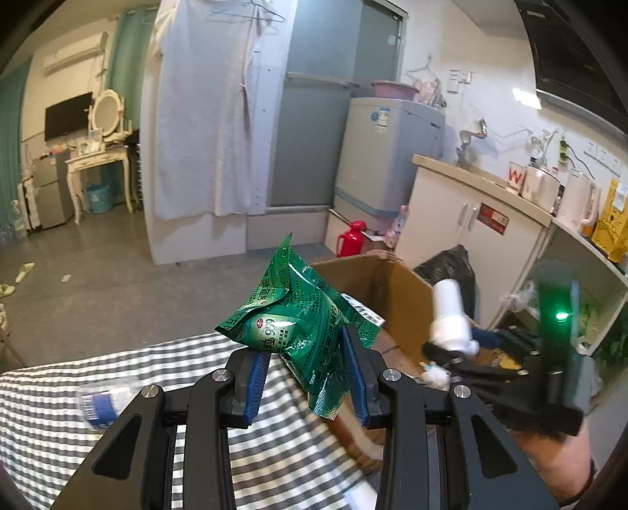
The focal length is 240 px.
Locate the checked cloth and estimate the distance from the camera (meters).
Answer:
(274, 450), 0.216 meters

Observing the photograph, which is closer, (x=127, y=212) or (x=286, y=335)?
(x=286, y=335)

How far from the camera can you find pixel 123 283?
112.2cm

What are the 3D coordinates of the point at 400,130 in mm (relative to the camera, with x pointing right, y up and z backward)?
(480, 694, -1002)

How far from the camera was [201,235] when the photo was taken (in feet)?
4.403

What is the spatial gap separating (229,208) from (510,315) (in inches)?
58.92

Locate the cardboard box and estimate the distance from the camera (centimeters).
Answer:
[395, 309], 43.2 centimeters

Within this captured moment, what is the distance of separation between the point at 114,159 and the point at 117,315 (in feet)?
5.567

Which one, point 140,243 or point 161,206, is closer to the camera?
point 161,206

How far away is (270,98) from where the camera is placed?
1.103 m

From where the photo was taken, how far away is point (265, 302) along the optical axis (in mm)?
106

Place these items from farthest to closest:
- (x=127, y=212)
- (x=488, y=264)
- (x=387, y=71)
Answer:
(x=127, y=212) > (x=387, y=71) > (x=488, y=264)

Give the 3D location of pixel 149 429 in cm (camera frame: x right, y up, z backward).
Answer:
(-4.5, -4.7, -4.8)

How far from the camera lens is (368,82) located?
1.253m

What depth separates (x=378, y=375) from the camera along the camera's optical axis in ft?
0.260

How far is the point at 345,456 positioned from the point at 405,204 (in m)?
1.292

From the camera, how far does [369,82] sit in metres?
1.254

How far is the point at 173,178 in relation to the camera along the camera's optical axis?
104.6cm

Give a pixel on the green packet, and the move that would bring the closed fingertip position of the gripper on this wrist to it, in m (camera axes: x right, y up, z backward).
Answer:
[292,329], offset (-0.005, 0.010, 0.033)

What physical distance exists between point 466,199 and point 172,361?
3.716 feet
